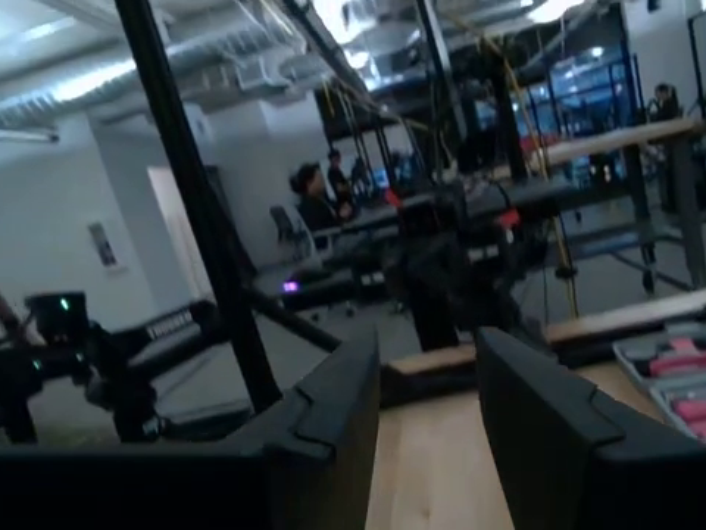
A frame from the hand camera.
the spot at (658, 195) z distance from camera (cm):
297.2
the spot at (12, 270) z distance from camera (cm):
450.7
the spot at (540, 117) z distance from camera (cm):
474.0
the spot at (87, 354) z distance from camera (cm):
74.7
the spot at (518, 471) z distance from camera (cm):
7.8
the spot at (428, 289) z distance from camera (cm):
56.7
